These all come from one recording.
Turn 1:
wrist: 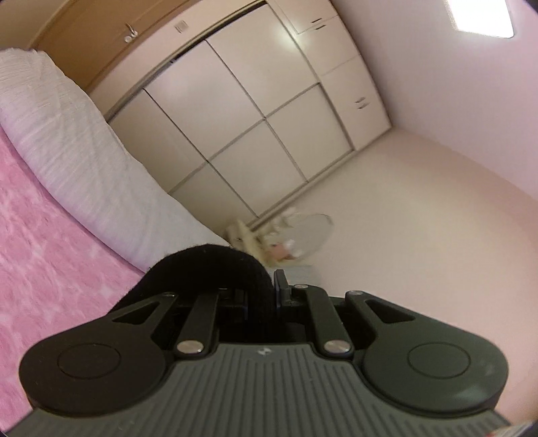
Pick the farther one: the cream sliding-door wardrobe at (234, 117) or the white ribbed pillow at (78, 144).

cream sliding-door wardrobe

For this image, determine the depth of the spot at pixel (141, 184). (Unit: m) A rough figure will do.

1.0

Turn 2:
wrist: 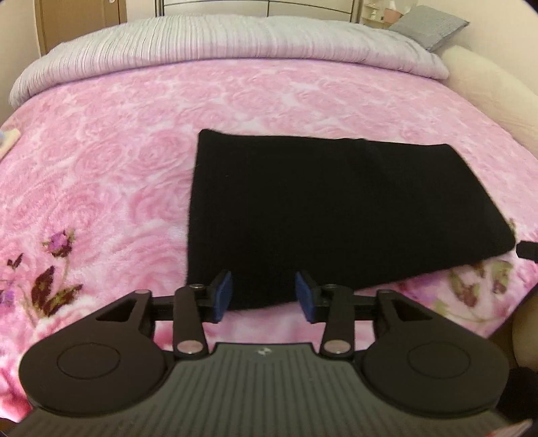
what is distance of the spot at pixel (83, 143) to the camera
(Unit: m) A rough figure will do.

0.4

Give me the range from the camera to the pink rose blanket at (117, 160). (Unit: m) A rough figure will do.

0.3

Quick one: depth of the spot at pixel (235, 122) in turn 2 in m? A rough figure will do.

0.4

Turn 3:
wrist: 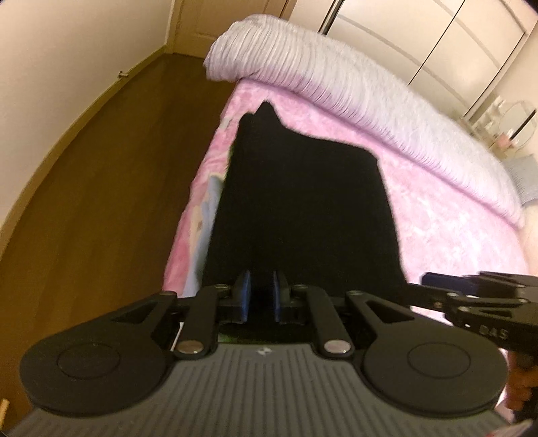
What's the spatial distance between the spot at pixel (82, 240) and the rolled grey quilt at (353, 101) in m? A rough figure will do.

1.0

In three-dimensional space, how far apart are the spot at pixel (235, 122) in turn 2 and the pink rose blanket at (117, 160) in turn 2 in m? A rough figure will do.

0.2

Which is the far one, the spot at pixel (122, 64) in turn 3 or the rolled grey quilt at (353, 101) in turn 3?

spot at pixel (122, 64) in turn 3

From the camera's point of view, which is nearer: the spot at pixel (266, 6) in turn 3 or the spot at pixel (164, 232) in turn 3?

spot at pixel (164, 232) in turn 3

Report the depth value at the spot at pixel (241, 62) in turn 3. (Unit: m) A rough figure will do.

0.6

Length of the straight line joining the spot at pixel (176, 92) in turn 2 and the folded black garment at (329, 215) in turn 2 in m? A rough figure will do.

0.5

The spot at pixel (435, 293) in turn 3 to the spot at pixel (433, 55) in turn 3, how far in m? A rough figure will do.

2.2

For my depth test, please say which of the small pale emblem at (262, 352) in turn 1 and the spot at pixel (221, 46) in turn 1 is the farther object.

spot at pixel (221, 46) in turn 1

